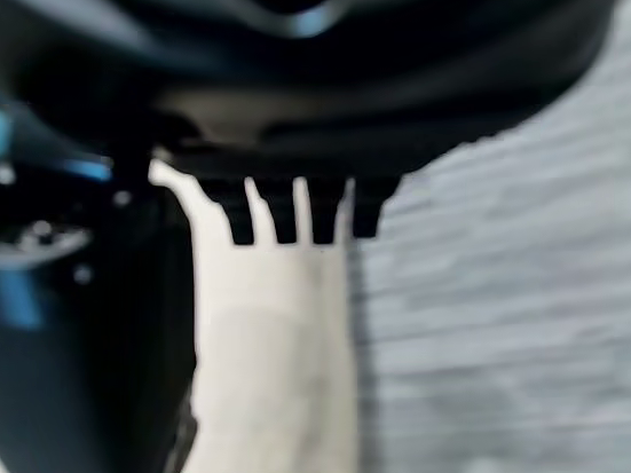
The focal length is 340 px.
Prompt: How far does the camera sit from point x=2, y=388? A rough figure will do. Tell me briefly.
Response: Around 3in.

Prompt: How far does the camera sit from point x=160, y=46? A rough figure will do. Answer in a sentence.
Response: The camera is 2in from point x=160, y=46.

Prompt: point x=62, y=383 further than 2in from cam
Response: yep

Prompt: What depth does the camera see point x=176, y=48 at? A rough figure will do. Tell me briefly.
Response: 2in or so.

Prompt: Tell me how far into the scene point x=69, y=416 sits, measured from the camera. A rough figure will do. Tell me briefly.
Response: Approximately 3in.

